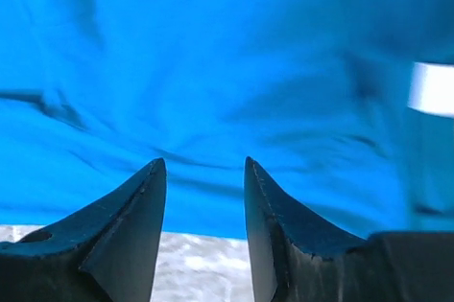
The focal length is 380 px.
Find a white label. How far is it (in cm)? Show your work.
Pixel: (444, 89)
Opposite edges: (442, 115), (449, 65)
Size in pixels = √((449 - 442)² + (115 - 65)²) = 50 px
Actual size ≈ 2.7 cm
Distance = focal length × actual size / size in pixels = 380 × 2.7 / 50 = 20.5 cm
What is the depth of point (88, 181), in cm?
26.7
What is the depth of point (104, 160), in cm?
25.5
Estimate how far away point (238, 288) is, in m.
0.296
